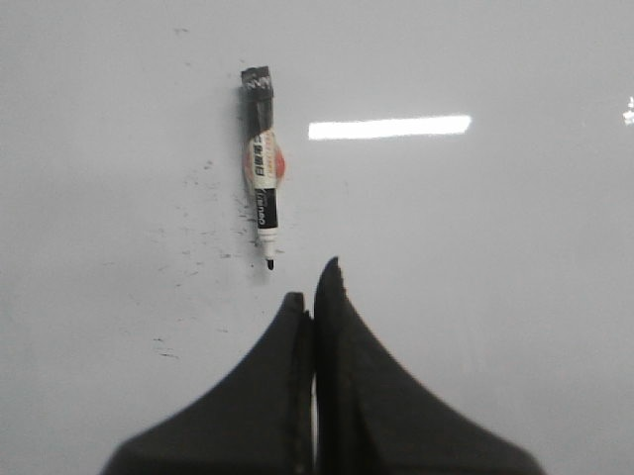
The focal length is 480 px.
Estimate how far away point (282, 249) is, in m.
0.364
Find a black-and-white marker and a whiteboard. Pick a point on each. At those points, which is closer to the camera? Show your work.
Black-and-white marker: at (264, 164), depth ≈ 32.9 cm
Whiteboard: at (494, 257), depth ≈ 37.7 cm
Comparison: 32.9 < 37.7
Answer: black-and-white marker
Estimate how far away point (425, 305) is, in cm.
37.6
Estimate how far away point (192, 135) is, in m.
0.348
